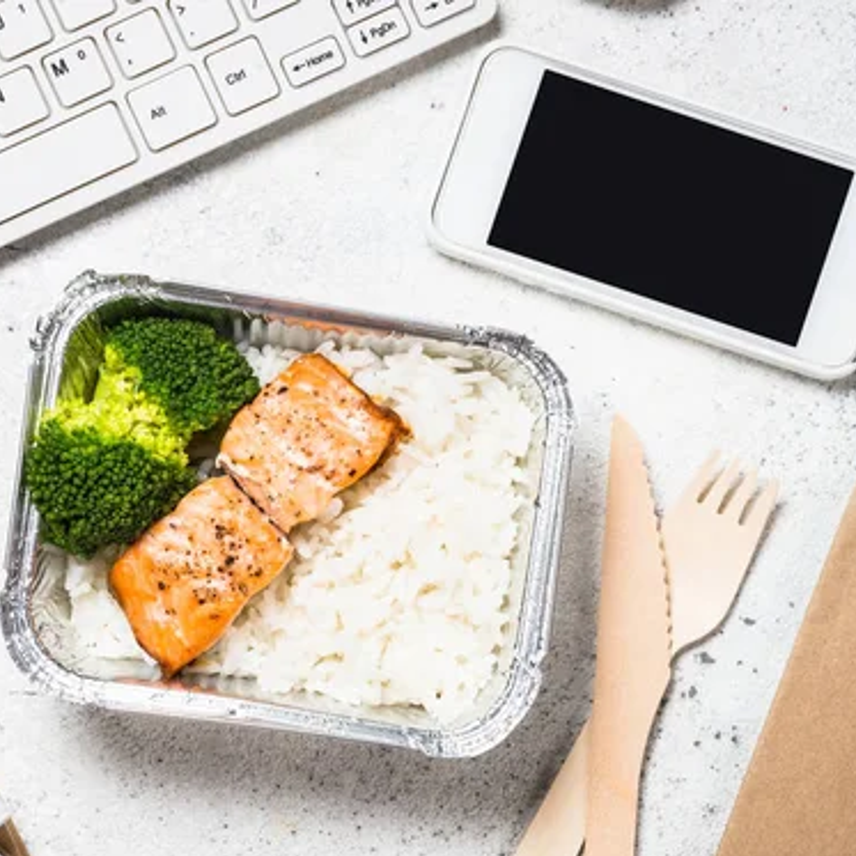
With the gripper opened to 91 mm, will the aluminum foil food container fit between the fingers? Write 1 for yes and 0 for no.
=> 0
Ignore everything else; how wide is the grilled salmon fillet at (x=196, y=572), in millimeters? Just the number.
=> 31
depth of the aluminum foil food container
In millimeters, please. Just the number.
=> 541
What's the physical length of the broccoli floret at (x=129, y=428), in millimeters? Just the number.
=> 70
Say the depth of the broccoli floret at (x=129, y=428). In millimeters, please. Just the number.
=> 529
